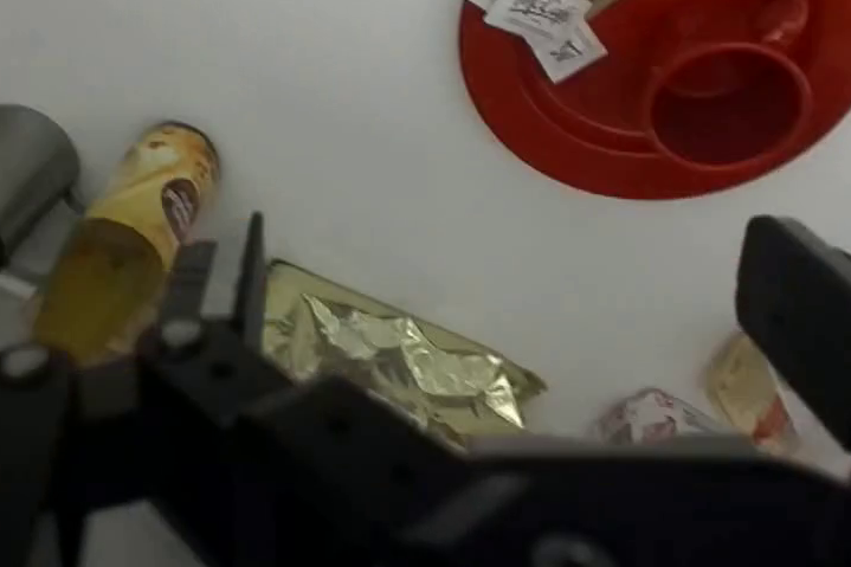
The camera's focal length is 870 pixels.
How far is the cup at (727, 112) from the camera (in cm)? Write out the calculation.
Real size ≈ 8.5 cm
Opposite edges: (727, 42), (727, 169)
Size in the image = 169 - 42 = 127 px
Distance = focal length * real size / size in the image = 870 * 8.5 / 127 = 58.2 cm
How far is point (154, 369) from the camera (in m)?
0.109
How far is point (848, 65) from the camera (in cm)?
55.1
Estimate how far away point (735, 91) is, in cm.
59.5
